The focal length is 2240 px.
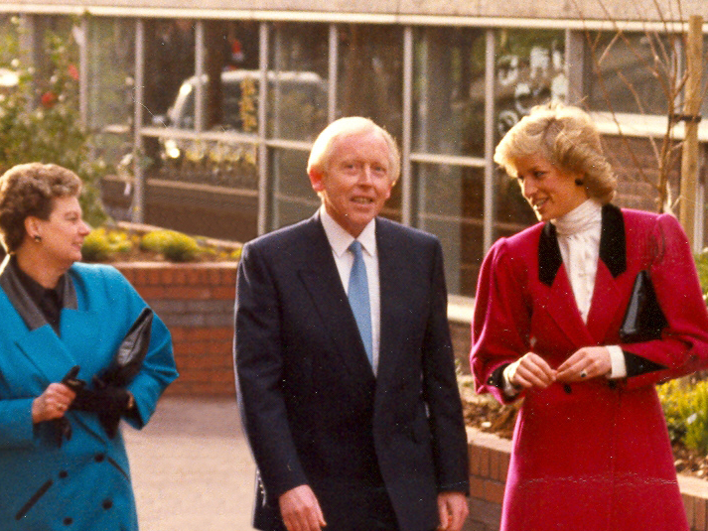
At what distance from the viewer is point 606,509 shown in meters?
5.71

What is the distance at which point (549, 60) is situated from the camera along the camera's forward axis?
52.6 feet

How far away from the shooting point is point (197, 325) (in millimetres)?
15320

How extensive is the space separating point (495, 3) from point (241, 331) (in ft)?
36.3

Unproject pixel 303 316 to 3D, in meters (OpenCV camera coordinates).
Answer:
(-0.13, 0.13, 5.58)

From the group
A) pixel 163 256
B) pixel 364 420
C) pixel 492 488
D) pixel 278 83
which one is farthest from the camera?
pixel 278 83

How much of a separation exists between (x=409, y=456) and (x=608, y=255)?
73cm

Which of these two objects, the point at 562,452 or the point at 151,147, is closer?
the point at 562,452

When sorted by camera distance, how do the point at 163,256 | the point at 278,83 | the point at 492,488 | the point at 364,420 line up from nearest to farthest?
1. the point at 364,420
2. the point at 492,488
3. the point at 163,256
4. the point at 278,83

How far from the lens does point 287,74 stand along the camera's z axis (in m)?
19.2

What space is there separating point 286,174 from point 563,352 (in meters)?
13.7

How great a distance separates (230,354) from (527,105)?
112 inches

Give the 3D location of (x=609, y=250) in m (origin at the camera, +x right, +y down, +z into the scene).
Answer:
(0.65, -0.04, 5.75)

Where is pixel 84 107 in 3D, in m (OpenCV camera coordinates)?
(-2.68, -1.57, 22.46)

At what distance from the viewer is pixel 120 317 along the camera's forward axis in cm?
581

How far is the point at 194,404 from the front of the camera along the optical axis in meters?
14.7

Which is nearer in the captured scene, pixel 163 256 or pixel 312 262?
pixel 312 262

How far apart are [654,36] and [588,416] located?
31.3 ft

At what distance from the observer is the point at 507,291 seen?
229 inches

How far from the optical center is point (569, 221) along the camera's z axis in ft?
18.9

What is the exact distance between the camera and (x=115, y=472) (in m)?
5.75

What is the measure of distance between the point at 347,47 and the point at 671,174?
471cm

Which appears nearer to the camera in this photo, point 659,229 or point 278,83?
point 659,229
